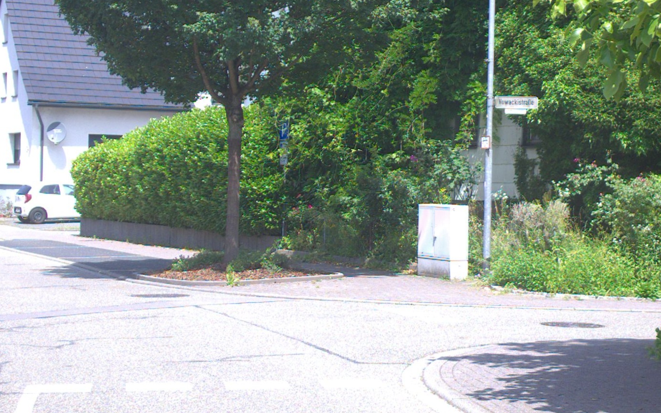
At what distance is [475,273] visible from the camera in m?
25.8

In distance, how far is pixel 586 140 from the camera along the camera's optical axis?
26.1m

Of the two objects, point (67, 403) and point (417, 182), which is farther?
point (417, 182)

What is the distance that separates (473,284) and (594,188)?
7.95 feet

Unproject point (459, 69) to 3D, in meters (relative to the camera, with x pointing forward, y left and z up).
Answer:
(30.89, -2.42, 2.56)

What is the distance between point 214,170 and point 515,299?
14506 millimetres

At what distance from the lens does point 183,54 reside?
1032 inches

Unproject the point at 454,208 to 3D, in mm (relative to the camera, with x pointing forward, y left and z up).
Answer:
(26113, -1968, -33)

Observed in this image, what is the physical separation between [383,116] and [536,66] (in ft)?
17.4

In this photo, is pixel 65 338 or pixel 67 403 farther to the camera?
pixel 65 338

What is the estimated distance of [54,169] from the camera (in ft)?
204

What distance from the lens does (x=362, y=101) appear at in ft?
108

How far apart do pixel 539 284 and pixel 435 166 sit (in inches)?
169

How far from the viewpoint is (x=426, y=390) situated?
12.6 meters

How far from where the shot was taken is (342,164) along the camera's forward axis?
32.8 meters

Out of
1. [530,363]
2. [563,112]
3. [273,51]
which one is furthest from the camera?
[563,112]

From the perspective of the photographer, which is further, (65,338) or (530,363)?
(65,338)

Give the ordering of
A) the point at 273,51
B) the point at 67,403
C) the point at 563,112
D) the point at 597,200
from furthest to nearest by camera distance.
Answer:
the point at 597,200 > the point at 563,112 > the point at 273,51 > the point at 67,403

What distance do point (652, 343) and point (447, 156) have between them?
11625 mm

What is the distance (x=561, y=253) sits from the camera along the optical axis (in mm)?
24038

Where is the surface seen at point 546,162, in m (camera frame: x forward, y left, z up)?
(29.38, -3.84, 0.77)

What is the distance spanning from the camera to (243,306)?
818 inches

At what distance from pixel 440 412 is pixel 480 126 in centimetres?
1967
